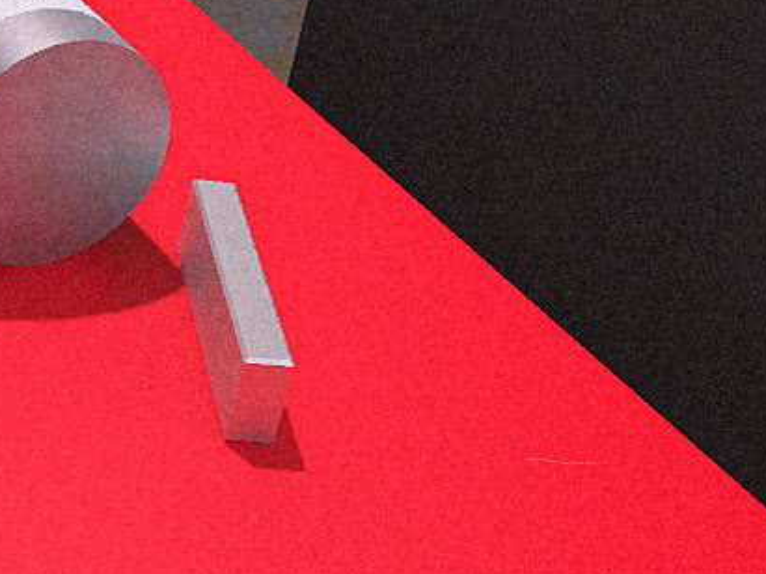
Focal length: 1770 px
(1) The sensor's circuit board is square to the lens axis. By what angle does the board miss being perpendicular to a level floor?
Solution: 30°
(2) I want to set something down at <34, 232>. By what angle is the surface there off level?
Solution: 90°
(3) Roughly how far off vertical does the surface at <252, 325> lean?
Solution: 90°
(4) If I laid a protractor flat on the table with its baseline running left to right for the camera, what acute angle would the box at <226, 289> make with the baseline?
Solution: 76°
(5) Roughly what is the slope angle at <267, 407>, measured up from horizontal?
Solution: 90°
